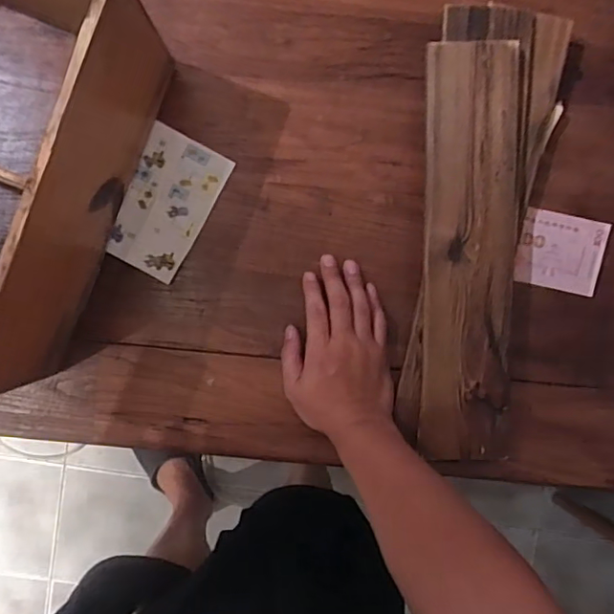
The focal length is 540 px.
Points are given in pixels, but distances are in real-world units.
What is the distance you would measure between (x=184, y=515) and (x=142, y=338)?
2.507ft

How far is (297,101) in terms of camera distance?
1.812ft

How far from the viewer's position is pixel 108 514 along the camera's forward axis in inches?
53.53

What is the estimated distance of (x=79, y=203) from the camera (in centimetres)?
45.3

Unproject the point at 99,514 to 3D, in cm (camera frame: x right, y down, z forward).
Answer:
(-52.6, 52.6, 136.2)

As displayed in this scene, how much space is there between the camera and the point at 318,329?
1.710ft

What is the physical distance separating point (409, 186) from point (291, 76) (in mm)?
167

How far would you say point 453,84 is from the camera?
0.490 metres

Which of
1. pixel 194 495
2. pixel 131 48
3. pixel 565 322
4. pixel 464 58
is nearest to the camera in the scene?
pixel 131 48

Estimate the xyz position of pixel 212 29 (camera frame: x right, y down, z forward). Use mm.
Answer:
(-96, -283, 546)

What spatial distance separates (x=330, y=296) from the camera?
52.3 cm

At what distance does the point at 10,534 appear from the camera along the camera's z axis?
4.450ft

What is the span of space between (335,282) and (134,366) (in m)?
0.224

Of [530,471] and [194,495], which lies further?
[194,495]

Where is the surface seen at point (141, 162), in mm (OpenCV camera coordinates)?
(-169, -147, 545)

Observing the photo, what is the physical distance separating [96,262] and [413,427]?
36.0 centimetres

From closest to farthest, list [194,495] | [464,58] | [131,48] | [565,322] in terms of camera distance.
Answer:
[131,48] → [464,58] → [565,322] → [194,495]

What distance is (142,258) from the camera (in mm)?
554

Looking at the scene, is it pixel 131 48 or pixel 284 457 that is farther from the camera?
pixel 284 457

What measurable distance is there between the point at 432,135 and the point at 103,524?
4.221ft

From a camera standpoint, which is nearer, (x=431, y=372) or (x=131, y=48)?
(x=131, y=48)

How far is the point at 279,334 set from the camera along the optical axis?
1.816 ft

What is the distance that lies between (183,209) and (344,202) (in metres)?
0.167
